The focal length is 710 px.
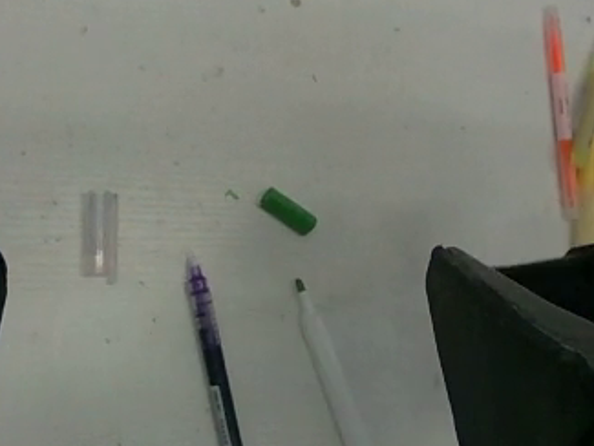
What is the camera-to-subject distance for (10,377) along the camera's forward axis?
31.5cm

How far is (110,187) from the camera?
1.140 feet

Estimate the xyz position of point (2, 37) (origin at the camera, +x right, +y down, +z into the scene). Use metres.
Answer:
(-0.144, -0.090, 0.333)

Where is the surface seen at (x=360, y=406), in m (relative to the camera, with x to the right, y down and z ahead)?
(0.033, 0.096, 0.392)

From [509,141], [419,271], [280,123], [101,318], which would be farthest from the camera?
[509,141]

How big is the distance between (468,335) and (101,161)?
258 mm

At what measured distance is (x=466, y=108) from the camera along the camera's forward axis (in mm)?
459

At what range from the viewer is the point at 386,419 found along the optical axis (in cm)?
39.7

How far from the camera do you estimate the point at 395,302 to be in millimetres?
412

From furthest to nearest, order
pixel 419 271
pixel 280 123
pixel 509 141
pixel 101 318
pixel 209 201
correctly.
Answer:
pixel 509 141 > pixel 419 271 > pixel 280 123 > pixel 209 201 > pixel 101 318

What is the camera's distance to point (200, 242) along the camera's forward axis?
14.34 inches

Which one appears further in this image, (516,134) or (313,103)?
(516,134)

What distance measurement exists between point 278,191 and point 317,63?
0.271 ft

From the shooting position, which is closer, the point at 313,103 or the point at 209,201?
the point at 209,201

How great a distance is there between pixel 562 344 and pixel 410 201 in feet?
1.092

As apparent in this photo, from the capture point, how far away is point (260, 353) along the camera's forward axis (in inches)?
14.57

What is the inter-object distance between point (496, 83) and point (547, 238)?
107 mm

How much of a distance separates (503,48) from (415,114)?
9.6cm

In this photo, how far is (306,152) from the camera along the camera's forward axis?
40.0 cm

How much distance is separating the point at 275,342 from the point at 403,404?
84 millimetres

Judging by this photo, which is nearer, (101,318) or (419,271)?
(101,318)

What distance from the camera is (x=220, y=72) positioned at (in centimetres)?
38.4

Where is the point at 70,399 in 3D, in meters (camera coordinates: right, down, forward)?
(-0.102, 0.079, 0.326)
